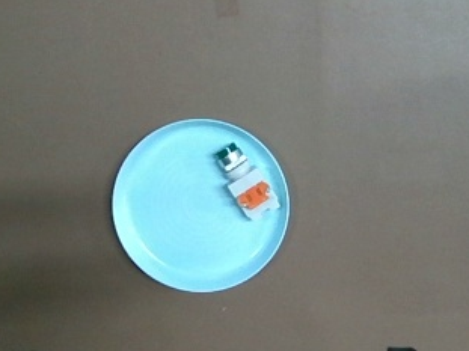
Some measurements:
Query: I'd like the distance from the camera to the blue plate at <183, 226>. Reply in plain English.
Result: The z-distance from the camera to the blue plate at <183, 226> is 62.3cm.
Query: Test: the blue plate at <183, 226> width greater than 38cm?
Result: no
